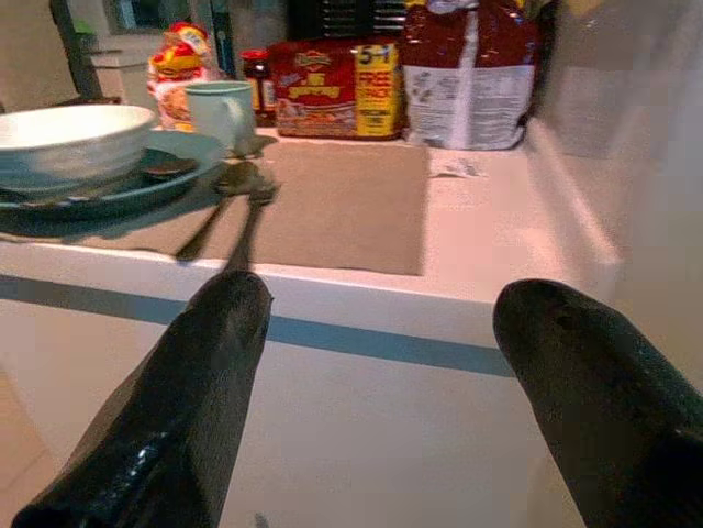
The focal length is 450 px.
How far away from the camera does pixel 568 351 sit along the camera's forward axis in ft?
0.25

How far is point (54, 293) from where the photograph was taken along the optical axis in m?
0.37

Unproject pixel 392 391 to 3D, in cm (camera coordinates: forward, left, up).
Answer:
(32.6, -3.0, -9.6)

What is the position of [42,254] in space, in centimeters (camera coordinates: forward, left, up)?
(32.8, 22.9, 0.3)

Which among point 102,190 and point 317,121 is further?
point 317,121

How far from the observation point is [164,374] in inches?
2.49

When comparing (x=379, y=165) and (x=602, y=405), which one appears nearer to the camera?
(x=602, y=405)

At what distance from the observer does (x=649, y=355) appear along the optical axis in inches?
2.66

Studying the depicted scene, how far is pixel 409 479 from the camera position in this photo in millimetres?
372

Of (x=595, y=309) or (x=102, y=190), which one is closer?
(x=595, y=309)

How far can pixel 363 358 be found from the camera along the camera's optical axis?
317 mm

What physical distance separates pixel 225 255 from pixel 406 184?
20.3 centimetres

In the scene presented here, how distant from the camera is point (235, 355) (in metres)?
0.08

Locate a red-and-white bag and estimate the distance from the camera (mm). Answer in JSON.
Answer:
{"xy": [466, 70], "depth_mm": 511}

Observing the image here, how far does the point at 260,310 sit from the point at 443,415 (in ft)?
0.87

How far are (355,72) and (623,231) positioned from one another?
1.354 ft

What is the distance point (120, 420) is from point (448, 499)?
14.93 inches

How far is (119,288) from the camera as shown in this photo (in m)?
0.32
